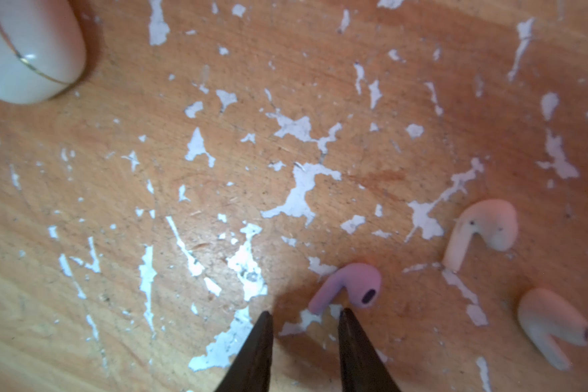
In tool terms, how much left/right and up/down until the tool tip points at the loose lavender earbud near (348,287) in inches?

right 0.7, up 0.5

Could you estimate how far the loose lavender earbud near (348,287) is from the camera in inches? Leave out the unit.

3.6

